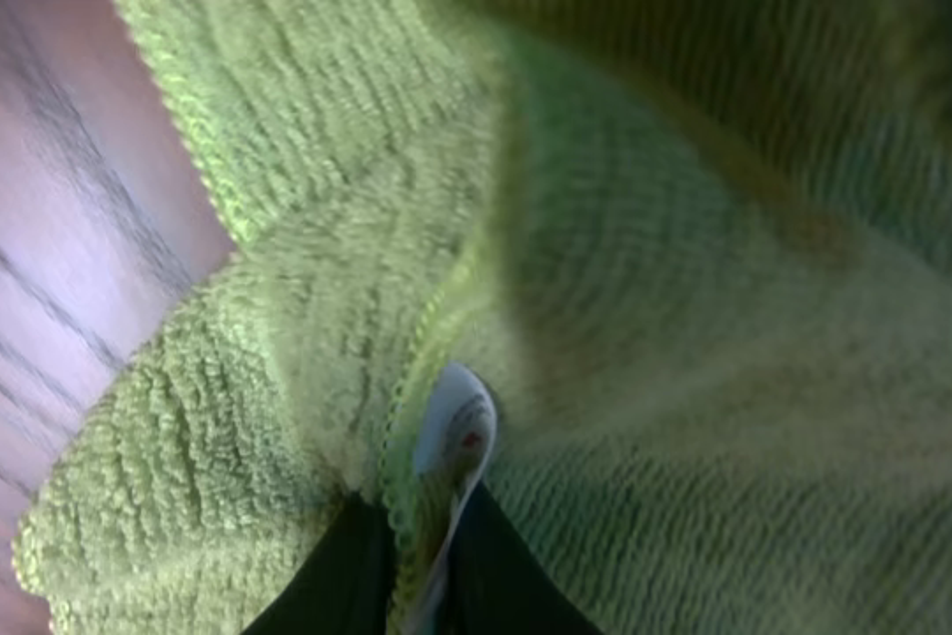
> What lateral and vertical jog brings the TCP onto the line toward the cloth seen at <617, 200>? Roughly is fine.
right 3 cm, up 5 cm
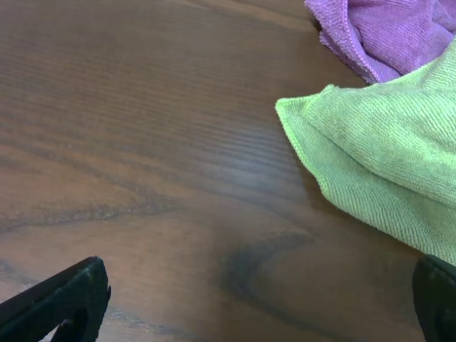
> What lateral and vertical jog brings the TCP onto the line toward the cloth seen at <432, 150>? Roughly is fine.
right 10 cm, up 0 cm
